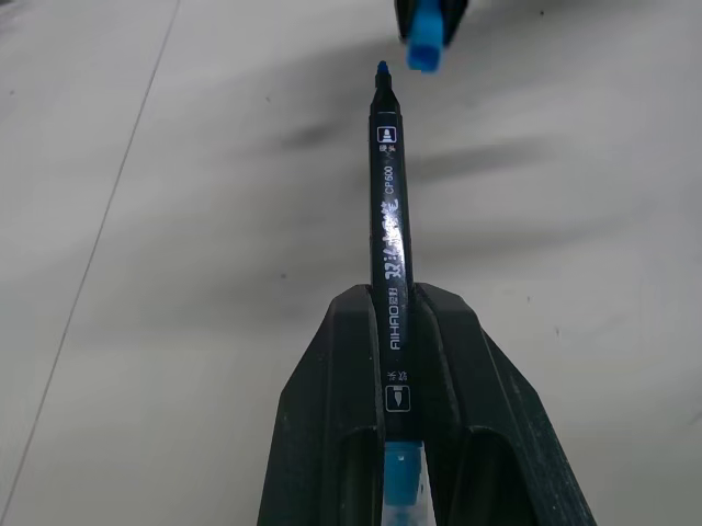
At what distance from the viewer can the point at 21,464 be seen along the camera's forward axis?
0.541 feet

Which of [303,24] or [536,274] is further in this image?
[303,24]

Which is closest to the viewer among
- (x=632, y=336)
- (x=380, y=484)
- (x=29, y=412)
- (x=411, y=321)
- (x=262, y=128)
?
(x=380, y=484)

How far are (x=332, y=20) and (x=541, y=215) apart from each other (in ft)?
0.56

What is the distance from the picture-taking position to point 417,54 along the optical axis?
0.297 feet

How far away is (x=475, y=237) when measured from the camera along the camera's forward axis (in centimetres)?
15.5

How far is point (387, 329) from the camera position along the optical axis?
0.09 metres

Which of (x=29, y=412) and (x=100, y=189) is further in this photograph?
(x=100, y=189)

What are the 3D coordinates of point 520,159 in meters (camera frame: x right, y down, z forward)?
(0.065, -0.040, 0.165)

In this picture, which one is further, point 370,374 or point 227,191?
point 227,191

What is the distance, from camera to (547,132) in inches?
6.60

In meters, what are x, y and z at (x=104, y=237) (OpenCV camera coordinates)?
(-0.122, -0.014, 0.212)

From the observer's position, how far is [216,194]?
0.664 feet

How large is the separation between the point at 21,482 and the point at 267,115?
0.614ft

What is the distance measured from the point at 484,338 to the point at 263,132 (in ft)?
0.57

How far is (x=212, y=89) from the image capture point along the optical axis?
9.68 inches

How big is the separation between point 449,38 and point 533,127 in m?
0.09

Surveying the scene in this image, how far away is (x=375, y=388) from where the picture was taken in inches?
2.48

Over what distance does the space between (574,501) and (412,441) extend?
0.03 metres

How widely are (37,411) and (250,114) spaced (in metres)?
0.17

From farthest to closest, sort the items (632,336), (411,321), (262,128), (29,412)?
1. (262,128)
2. (29,412)
3. (632,336)
4. (411,321)

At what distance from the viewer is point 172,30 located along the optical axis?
292 mm

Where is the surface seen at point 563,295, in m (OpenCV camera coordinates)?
(0.068, 0.010, 0.138)
